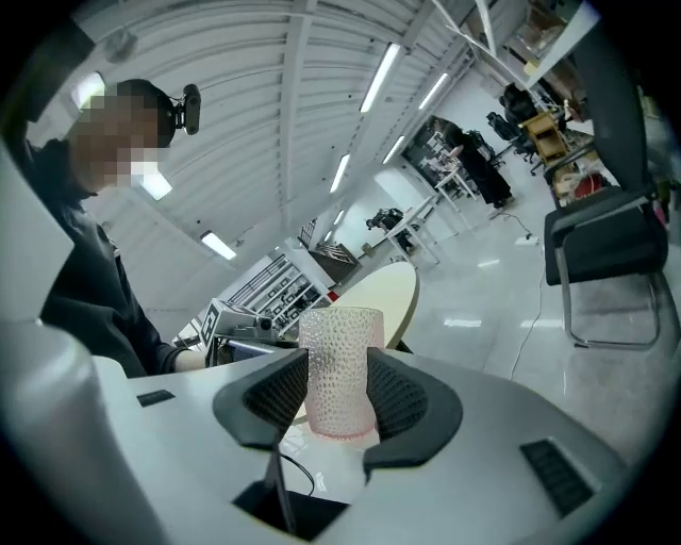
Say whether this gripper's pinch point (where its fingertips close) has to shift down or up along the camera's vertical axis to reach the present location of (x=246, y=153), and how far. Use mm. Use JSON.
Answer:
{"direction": "up", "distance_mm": 1660}

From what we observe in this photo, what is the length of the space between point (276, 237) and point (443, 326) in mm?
4551

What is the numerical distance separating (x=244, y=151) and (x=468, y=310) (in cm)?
312.8

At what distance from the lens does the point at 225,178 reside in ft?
6.115

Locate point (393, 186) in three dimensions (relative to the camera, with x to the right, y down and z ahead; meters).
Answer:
(1.837, -2.645, 4.767)

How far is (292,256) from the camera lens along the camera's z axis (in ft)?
14.948

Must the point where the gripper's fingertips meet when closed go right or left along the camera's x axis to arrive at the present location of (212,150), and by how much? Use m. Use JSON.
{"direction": "left", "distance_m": 1.480}

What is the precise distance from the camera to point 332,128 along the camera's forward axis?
254.0cm

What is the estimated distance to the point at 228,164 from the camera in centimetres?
172.3

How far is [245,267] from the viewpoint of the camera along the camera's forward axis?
4291mm

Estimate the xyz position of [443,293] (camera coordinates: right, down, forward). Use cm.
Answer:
(116.2, 27.7, 156.2)

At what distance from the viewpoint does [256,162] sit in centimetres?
208.5

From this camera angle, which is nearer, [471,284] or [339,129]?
[471,284]

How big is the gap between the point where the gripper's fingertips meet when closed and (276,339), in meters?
0.156

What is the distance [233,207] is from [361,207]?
12.217 feet

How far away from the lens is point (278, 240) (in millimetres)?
4569

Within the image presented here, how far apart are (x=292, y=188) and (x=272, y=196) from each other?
0.537m

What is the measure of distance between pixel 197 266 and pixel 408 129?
706.8 cm

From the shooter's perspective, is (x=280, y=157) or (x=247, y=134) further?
(x=280, y=157)

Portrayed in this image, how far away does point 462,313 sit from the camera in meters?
1.109

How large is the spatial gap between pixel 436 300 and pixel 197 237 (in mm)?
3607

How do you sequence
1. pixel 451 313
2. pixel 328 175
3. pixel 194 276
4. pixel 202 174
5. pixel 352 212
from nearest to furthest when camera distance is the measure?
pixel 451 313, pixel 202 174, pixel 194 276, pixel 328 175, pixel 352 212

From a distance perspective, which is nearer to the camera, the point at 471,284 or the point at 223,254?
the point at 471,284

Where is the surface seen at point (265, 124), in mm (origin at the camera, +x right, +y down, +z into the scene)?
(-947, -1916, 1609)

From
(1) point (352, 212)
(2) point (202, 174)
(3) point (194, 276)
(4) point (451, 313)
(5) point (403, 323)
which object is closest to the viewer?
(5) point (403, 323)

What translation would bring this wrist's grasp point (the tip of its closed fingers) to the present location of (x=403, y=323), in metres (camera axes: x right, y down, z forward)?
(0.181, 0.090, 0.282)

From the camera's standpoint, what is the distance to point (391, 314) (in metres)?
0.462
